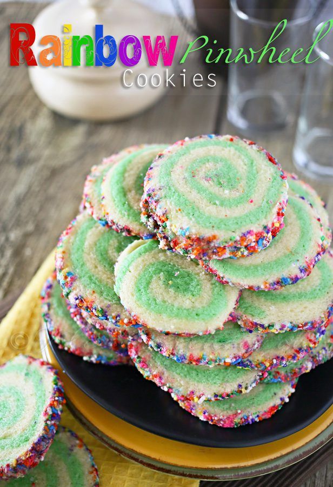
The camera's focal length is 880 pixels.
Input: Checking: how far is the green and white cookie at 214,197 from the point at 245,304?
1: 2.9 centimetres
2: 5.0 centimetres
3: 1.7 centimetres
Output: 2
Input: What is the distance between the camera and the green and white cookie at 214,197?
1: 38.5 centimetres
2: 19.7 centimetres
Output: 1
Input: I'd like the distance from the camera to the point at 245,304.
1: 27.7 centimetres
2: 39.4 centimetres
Output: 2
Input: Give the depth of the point at 178,195 relative to the camera.
1: 70.4 centimetres
2: 38.4 centimetres
Output: 2
Input: Measure the straight-line distance from the point at 82,291 to the point at 178,195.
1: 6.5 centimetres
2: 3.4 centimetres
Output: 1
Input: What's the z-distance of the point at 82,291 from the camera?
1: 23.6 centimetres
2: 40.5 centimetres
Output: 2
Input: Camera-to-point at 207,249 range?
1: 21.4 centimetres
2: 12.2 centimetres
3: 37.5 centimetres
Output: 3
